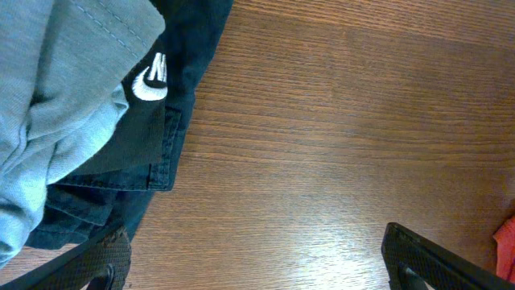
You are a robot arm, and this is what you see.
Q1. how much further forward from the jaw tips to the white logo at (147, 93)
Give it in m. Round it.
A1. I'd say 0.06 m.

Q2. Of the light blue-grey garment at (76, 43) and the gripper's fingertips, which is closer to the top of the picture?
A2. The light blue-grey garment at (76, 43) is closer to the top edge than the gripper's fingertips.

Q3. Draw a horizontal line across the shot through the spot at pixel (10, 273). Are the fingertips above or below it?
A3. In the shot, the fingertips are above the spot at pixel (10, 273).

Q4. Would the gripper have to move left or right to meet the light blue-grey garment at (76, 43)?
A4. Left.

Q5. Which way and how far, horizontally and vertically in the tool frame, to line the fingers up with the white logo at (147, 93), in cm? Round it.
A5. You'd move 5 cm to the left and 4 cm up.

